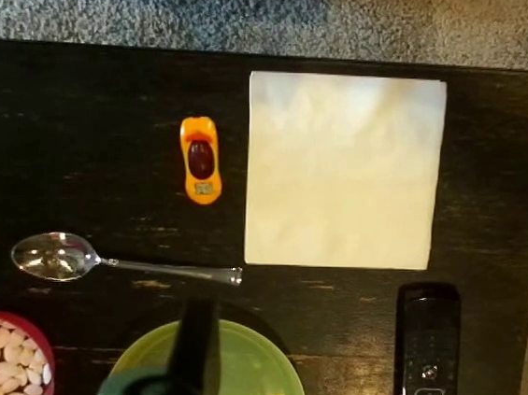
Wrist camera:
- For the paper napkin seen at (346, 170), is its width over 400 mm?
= Nope
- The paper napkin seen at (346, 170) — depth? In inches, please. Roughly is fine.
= 23
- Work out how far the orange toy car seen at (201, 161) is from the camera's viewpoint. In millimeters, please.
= 583
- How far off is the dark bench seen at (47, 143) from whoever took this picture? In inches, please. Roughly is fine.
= 23
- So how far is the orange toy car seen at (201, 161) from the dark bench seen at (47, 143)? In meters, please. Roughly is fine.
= 0.13
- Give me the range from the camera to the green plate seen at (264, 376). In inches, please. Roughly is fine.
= 25
